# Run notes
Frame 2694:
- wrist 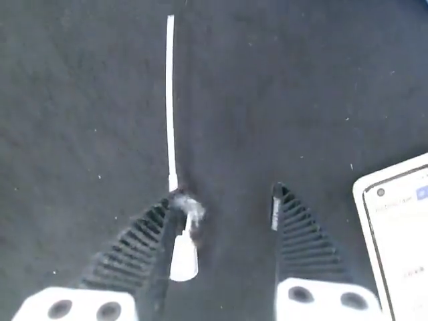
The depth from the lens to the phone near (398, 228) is 18.6 centimetres.
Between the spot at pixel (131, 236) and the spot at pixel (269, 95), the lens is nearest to the spot at pixel (131, 236).
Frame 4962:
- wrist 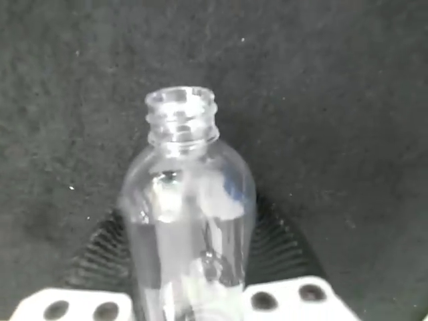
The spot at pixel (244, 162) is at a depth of 11.7 centimetres.
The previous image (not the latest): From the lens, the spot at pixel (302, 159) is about 17.8 centimetres away.
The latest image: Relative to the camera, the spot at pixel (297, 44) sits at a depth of 10.0 centimetres.
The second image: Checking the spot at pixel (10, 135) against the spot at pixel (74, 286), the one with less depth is the spot at pixel (74, 286).
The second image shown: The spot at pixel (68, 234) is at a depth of 13.0 centimetres.
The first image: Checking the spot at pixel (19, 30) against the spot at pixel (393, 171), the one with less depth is the spot at pixel (19, 30).
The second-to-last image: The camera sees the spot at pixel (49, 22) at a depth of 15.4 centimetres.
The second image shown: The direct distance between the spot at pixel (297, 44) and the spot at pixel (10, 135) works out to 10.7 centimetres.
